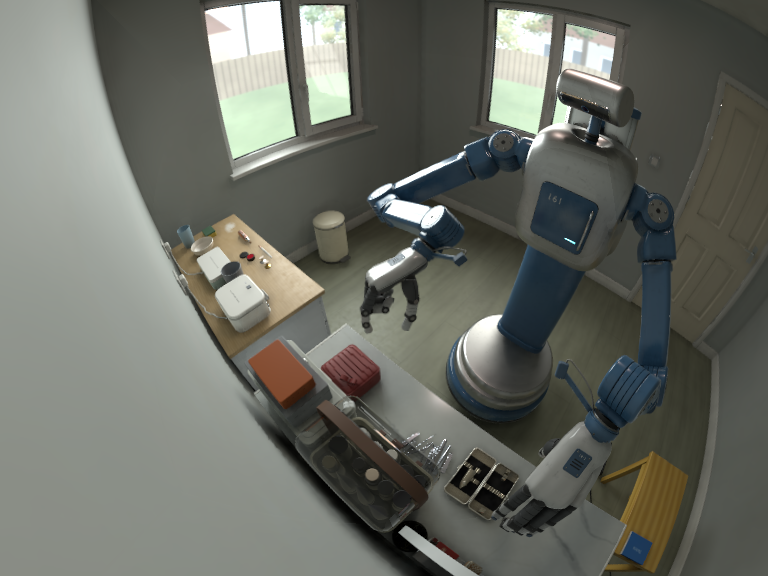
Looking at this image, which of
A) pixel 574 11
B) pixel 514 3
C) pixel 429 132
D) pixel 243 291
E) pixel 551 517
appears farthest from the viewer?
pixel 429 132

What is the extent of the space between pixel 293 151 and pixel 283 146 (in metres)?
0.133

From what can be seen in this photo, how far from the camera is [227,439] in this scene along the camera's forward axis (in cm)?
22.2

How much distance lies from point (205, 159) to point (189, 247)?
56.1 cm

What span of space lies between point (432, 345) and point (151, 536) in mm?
1870

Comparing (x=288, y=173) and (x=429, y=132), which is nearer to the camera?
(x=288, y=173)

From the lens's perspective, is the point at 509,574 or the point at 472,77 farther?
the point at 472,77

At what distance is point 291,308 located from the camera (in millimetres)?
1100

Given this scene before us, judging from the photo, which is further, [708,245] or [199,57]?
[708,245]

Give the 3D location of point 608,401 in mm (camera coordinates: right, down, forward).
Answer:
(331, 168, 335)

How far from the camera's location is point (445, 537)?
549mm

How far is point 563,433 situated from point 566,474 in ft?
4.547

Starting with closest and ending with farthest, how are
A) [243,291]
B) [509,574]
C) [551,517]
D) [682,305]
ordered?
[551,517] → [509,574] → [243,291] → [682,305]

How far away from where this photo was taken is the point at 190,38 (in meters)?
0.984

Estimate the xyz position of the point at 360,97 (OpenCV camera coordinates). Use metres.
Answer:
(-0.193, -1.568, 2.129)

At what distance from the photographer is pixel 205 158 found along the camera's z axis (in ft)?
4.868

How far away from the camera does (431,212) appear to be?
0.688 m

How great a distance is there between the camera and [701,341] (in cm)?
153.5

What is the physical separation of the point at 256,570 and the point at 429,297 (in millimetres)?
2105

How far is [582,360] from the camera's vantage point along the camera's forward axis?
5.545ft

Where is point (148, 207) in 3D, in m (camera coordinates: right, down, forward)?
(-1.387, -0.474, 1.347)

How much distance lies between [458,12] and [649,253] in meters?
2.471

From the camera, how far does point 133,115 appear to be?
3.312 feet
